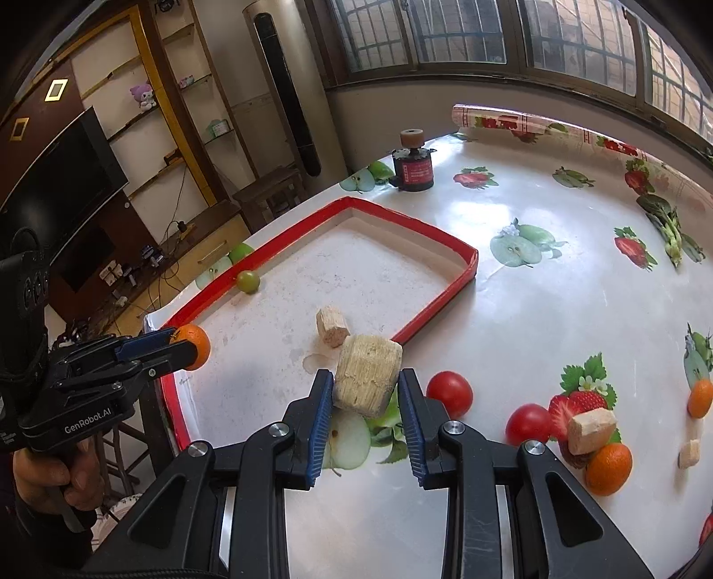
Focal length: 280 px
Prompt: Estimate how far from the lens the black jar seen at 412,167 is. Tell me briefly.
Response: Its depth is about 353 millimeters.

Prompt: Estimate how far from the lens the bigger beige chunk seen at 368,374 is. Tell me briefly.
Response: Its depth is about 113 millimeters.

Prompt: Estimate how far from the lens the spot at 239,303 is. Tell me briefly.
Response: Its depth is about 296 millimeters.

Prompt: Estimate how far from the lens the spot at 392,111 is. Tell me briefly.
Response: Its depth is about 1421 millimeters.

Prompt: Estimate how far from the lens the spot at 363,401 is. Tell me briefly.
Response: Its depth is about 109 millimeters.

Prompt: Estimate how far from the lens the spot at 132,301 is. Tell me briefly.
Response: Its depth is about 1261 millimeters.

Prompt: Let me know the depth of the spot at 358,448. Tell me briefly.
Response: Somewhere near 174 millimeters.

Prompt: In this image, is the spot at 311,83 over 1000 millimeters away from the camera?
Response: Yes.

